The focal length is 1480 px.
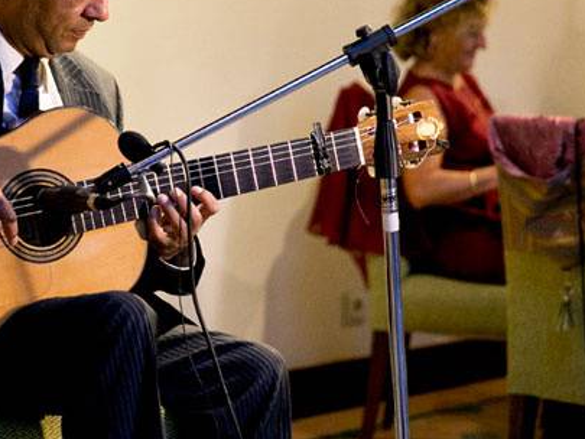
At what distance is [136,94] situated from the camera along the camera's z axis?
392cm

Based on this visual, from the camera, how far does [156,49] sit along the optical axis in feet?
13.0

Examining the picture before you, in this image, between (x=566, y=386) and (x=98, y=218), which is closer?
(x=98, y=218)

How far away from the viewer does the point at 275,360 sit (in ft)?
7.49

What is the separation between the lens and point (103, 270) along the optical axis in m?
2.23

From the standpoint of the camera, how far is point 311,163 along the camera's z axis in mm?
2292

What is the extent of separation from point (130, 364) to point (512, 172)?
127cm

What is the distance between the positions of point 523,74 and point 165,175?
3.20m

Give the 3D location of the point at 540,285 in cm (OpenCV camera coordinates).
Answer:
(52, 14, 313)

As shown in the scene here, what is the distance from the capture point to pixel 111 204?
1862mm

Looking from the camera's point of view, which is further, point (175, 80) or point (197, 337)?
point (175, 80)

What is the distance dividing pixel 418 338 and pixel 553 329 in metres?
1.81

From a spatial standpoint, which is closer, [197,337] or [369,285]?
[197,337]

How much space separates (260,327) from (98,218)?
218 cm

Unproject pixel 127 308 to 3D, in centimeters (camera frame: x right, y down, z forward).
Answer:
(-23, 12, 206)

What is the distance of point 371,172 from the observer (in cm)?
203

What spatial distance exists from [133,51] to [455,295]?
3.48ft

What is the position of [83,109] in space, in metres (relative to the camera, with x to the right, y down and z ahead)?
(-0.32, -0.17, 2.28)

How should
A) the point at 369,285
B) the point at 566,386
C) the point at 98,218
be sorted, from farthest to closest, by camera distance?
1. the point at 369,285
2. the point at 566,386
3. the point at 98,218

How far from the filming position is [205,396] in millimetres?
2236

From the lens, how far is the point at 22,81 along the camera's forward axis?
7.76ft

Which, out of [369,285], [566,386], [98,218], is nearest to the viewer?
[98,218]

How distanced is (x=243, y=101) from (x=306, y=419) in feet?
3.23
